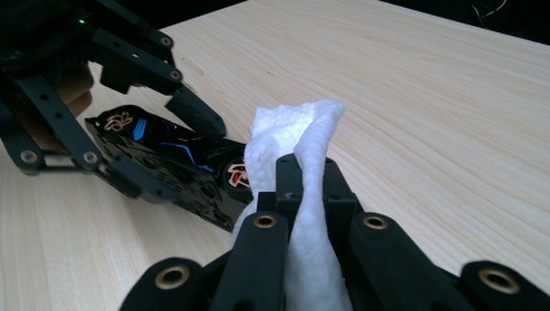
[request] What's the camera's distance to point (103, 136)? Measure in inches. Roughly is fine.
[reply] Approx. 7 in.
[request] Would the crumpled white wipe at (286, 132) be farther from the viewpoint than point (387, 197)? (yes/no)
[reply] No.
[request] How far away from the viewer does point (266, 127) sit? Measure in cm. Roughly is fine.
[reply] Approx. 13 cm.
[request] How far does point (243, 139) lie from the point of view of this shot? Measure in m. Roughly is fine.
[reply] Approx. 0.24 m.
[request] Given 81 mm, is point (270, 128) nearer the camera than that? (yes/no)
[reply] No.
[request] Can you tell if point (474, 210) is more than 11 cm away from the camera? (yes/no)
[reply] Yes.
